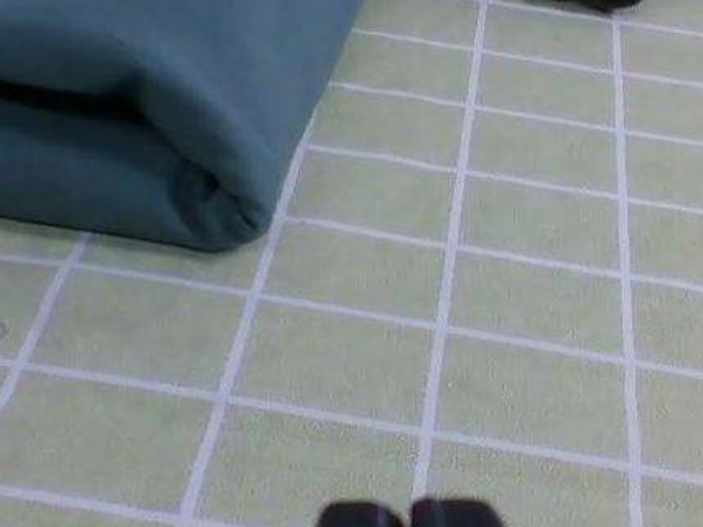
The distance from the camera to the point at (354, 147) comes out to 461 mm.
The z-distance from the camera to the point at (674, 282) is 425 mm.
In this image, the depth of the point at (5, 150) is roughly 393 mm.
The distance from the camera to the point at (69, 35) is 386 mm.
